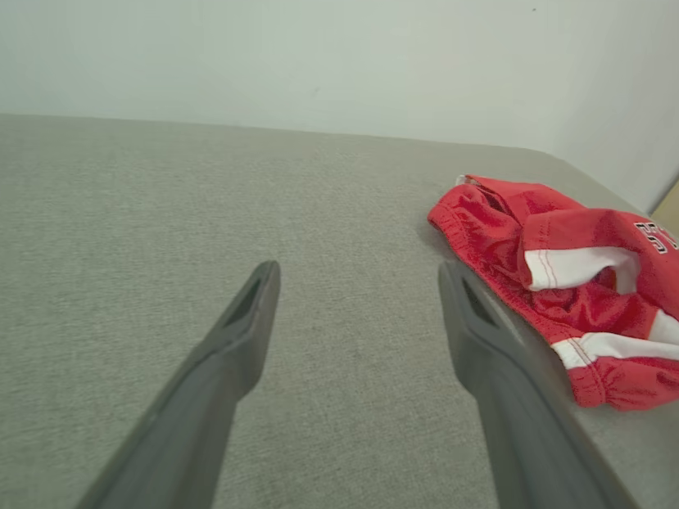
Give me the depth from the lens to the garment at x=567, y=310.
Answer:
27.6 centimeters or so.
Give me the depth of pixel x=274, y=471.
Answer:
18.3 centimeters or so.
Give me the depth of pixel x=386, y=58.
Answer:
63.0 centimeters or so.
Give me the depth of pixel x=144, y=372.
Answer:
19.9 centimeters or so.
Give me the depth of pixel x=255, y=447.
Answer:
18.8 centimeters or so.
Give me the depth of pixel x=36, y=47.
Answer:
46.5 centimeters or so.
